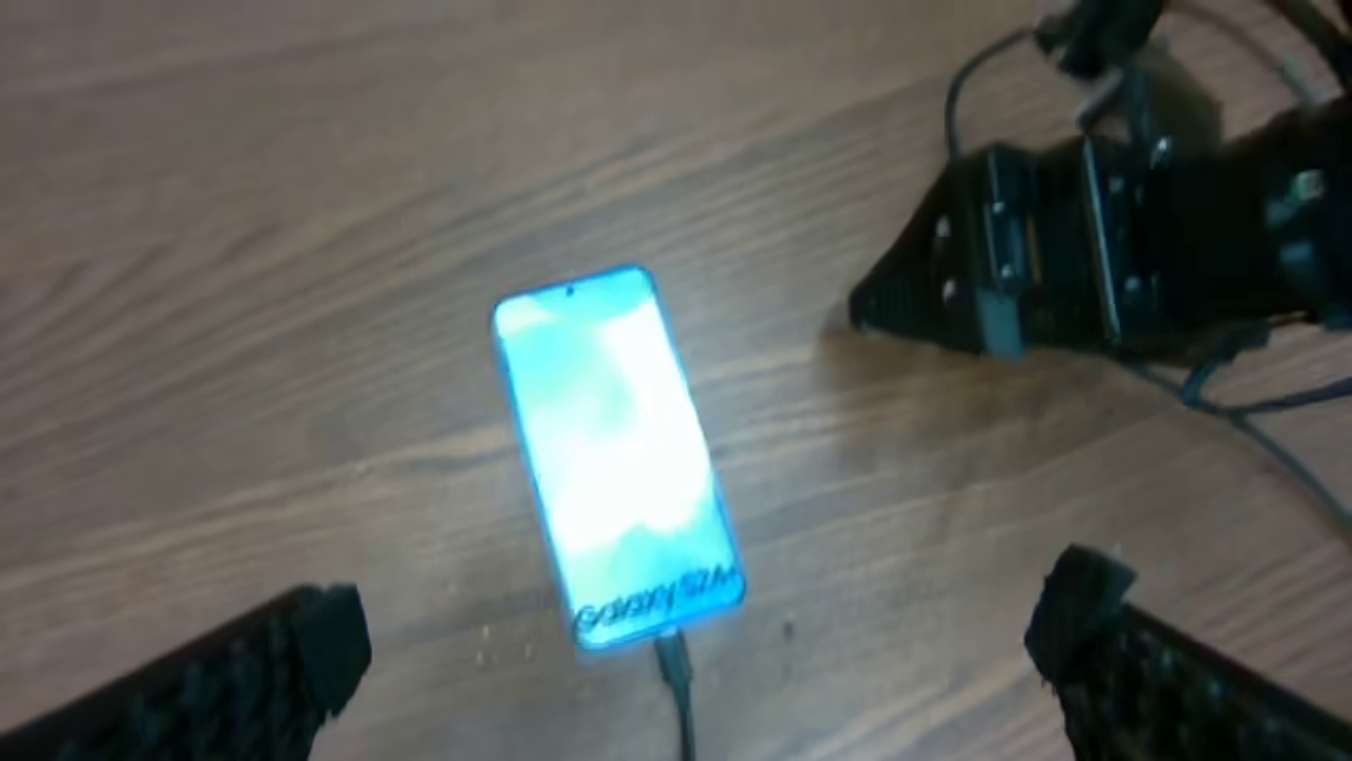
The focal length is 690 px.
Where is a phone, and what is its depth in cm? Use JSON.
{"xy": [641, 540], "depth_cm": 29.3}
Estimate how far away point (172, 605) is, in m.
0.278
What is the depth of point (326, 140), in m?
0.329
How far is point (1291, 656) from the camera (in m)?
0.316
